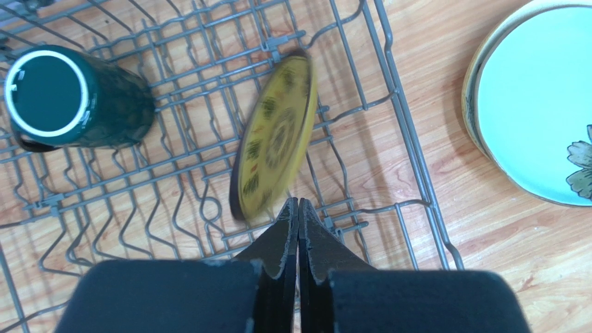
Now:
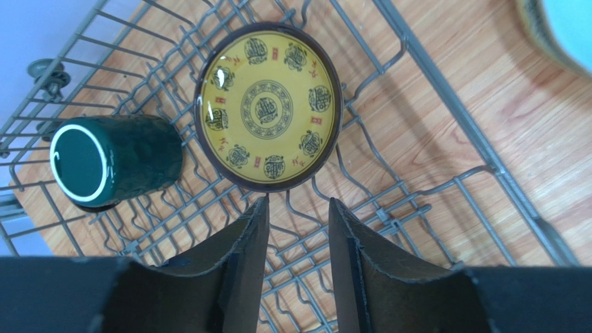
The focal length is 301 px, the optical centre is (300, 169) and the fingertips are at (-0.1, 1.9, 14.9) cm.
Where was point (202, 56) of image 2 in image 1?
[205, 36]
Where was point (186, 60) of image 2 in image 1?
[186, 33]
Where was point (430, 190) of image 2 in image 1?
[372, 210]
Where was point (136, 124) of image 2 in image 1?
[120, 76]
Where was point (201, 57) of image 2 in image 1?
[203, 37]
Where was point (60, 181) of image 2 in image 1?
[11, 103]
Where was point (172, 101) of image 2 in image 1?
[157, 66]
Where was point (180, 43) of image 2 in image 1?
[185, 16]
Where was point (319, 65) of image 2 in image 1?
[312, 88]
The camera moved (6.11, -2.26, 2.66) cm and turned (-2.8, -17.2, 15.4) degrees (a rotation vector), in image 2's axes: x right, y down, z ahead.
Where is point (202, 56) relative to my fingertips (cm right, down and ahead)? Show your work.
Match in image 1: (205, 36)
Lens distortion: small
Corrected for the turn = (205, 36) rotated by (2.8, 17.2, -15.4) degrees = (264, 44)
Parallax in x = 264 - 202 = 62 px
Pixels from centre = 264 - 300 = -36 px
Depth = (focal length × move right - pixels from centre × move ahead) / parallax = (301 × 6.11 - (-36) × 2.66) / 62 = (1839.11 - (-95.76)) / 62 = 1934.87 / 62 = 31.2 cm
Right of the camera = (x - centre x) × depth / focal length = (202 - 300) × 31.2 / 301 = -10.2 cm
Down from the camera = (y - centre y) × depth / focal length = (56 - 169) × 31.2 / 301 = -11.7 cm
Offset = (right, down, depth) - fingertips = (-10.2, -11.7, 31.2) - (-0.1, 1.9, 14.9) = (-10.1, -13.6, 16.3) cm
Between the fingers? no
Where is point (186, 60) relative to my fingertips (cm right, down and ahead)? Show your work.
Match in image 1: (186, 33)
Lens distortion: small
Corrected for the turn = (186, 33) rotated by (2.8, 17.2, -15.4) degrees = (248, 48)
Parallax in x = 248 - 186 = 62 px
Pixels from centre = 248 - 300 = -52 px
Depth = (focal length × move right - pixels from centre × move ahead) / parallax = (301 × 6.11 - (-52) × 2.66) / 62 = (1839.11 - (-138.32)) / 62 = 1977.43 / 62 = 31.9 cm
Right of the camera = (x - centre x) × depth / focal length = (186 - 300) × 31.9 / 301 = -12.1 cm
Down from the camera = (y - centre y) × depth / focal length = (60 - 169) × 31.9 / 301 = -11.6 cm
Offset = (right, down, depth) - fingertips = (-12.1, -11.6, 31.9) - (-0.1, 1.9, 14.9) = (-12.0, -13.5, 17.0) cm
Between the fingers? no
